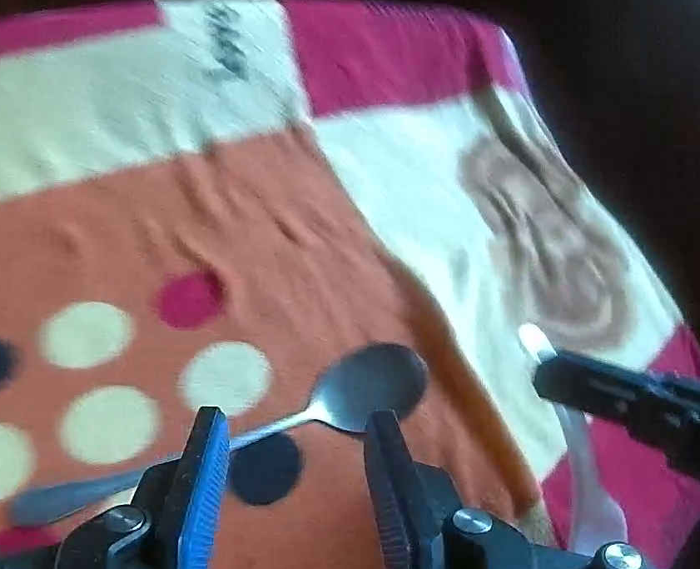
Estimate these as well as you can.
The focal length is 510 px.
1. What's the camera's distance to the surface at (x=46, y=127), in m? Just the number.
0.234
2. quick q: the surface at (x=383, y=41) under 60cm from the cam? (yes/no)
yes
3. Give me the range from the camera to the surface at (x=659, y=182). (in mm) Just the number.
664
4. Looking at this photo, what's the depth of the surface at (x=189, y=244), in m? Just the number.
0.246
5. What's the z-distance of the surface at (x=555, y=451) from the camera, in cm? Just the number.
25.1
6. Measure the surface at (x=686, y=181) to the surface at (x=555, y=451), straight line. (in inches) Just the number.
23.3
